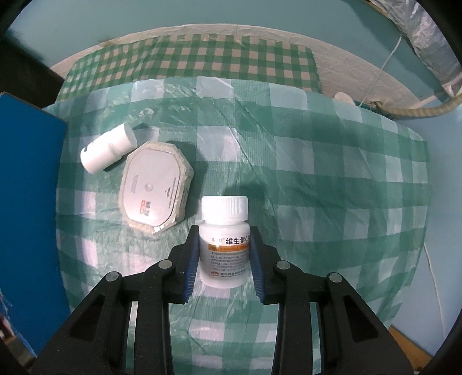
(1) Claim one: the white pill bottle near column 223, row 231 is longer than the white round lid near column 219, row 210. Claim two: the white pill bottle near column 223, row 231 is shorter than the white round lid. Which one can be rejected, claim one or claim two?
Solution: claim two
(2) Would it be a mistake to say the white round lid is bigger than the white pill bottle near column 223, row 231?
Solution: yes
